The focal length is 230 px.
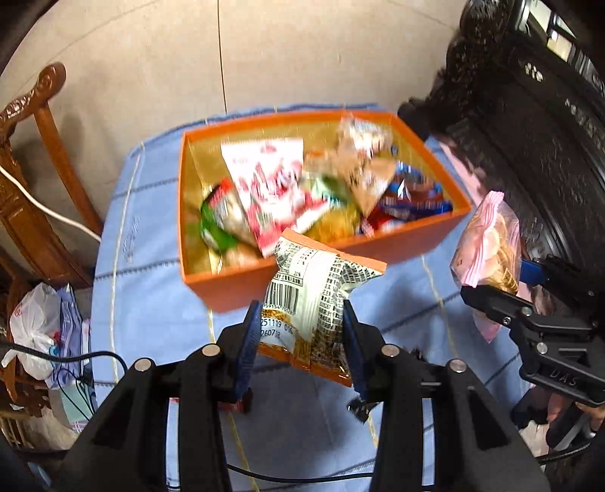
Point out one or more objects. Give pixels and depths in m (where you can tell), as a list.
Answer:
- orange box [396, 248]: 0.251 m
- wooden chair [33, 228]
- barcode [281, 298]: 0.110 m

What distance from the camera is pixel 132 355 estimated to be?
22.1 centimetres

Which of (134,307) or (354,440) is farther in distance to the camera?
(134,307)

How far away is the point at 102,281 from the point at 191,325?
17.6 centimetres

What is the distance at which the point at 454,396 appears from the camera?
49 millimetres

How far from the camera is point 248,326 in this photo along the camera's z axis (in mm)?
93

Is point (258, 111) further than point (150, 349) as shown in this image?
Yes

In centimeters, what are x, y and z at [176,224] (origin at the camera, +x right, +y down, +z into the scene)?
(-18.8, -3.7, 31.8)

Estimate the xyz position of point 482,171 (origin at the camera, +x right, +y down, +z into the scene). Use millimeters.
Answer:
(416, -177, 387)

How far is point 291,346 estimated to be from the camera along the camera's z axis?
109mm

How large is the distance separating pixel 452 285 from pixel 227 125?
16.04 inches

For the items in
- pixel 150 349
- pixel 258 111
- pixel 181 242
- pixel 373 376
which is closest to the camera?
pixel 373 376

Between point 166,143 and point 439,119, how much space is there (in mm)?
626

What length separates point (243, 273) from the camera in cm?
18.0

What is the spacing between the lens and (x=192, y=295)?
0.273 metres

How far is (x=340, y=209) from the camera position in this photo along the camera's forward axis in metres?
0.242

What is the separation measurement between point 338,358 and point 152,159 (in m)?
0.484

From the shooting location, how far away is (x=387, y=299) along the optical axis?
11.54 inches
